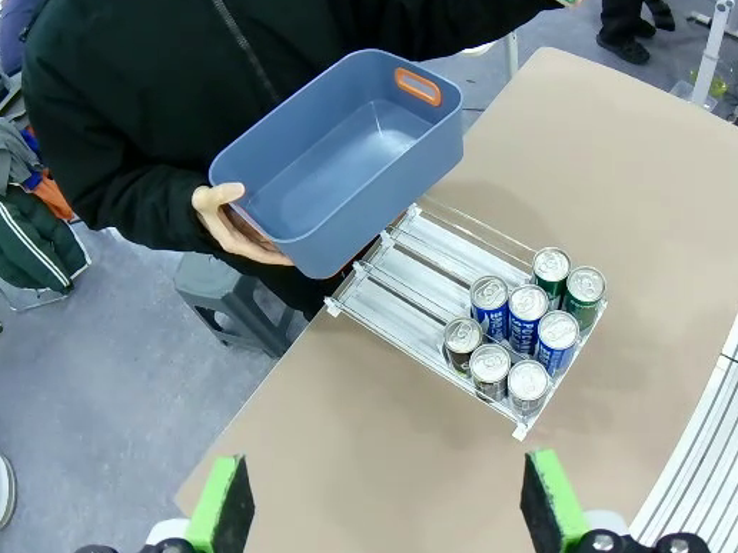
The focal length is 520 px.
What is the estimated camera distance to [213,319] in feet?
6.009

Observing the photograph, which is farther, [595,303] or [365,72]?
[365,72]

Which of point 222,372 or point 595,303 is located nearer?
point 595,303

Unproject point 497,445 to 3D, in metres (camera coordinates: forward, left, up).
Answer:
(0.695, -0.183, -0.242)

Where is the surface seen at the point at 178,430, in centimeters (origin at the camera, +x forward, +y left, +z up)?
(180.0, 73.0, -57.8)

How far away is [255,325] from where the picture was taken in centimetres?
164.5

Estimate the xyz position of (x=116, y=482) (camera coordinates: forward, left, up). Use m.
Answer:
(1.752, 1.009, -0.800)

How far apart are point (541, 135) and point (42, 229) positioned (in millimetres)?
2041

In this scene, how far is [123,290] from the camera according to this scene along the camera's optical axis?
218.5cm

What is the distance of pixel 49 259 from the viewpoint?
6.423 feet

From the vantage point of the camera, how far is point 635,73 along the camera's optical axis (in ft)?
6.771

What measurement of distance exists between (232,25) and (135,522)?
70.28 inches

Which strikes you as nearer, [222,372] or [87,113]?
[87,113]

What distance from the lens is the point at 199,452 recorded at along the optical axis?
1742 millimetres

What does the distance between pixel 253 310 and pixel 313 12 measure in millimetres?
1107

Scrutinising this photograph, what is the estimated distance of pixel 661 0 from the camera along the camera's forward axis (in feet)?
7.285

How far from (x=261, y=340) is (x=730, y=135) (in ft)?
4.971

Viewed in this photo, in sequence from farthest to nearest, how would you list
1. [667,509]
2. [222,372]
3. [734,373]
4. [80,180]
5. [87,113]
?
1. [222,372]
2. [734,373]
3. [667,509]
4. [80,180]
5. [87,113]

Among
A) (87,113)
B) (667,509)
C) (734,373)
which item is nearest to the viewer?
(87,113)

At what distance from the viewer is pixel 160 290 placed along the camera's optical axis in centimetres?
212.9

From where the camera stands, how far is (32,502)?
178.6 centimetres

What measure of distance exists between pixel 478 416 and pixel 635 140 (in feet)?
1.975

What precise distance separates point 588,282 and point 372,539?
0.469 metres
